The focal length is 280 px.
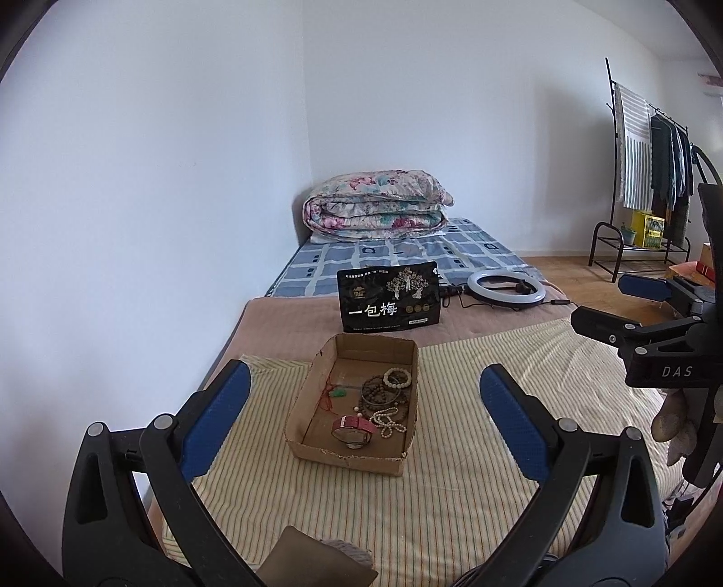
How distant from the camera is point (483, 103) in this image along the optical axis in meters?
1.456

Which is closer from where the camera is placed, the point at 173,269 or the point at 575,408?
the point at 575,408

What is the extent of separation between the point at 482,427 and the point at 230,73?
1049 mm

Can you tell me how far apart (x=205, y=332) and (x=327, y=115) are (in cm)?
154.4

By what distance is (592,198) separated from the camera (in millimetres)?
1650

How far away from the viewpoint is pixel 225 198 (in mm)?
649

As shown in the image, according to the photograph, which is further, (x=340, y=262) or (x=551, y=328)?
(x=340, y=262)

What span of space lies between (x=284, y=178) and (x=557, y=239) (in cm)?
204.1

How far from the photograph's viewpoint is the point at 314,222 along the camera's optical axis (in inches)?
51.66

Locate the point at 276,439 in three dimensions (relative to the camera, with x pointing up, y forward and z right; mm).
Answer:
(-248, 383, -138)

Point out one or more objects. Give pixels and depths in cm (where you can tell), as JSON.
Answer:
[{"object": "ring light", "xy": [505, 285]}, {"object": "pale bead bracelet", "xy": [398, 378]}, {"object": "clothes rack", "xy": [651, 172]}, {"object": "shallow cardboard tray", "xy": [312, 393], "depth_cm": 43.9}, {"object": "red-strapped watch", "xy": [355, 429], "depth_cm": 34.4}, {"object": "green pendant", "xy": [337, 394], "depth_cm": 46.8}]

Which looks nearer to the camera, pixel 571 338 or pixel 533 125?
pixel 571 338

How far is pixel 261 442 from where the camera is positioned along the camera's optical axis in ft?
1.230

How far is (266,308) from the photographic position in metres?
0.763

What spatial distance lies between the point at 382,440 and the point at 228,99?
89.4 cm

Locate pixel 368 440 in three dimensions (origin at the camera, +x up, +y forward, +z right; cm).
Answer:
(-22.5, 35.9, 0.8)

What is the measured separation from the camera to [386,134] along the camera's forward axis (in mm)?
1586

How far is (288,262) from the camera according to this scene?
1.214 meters
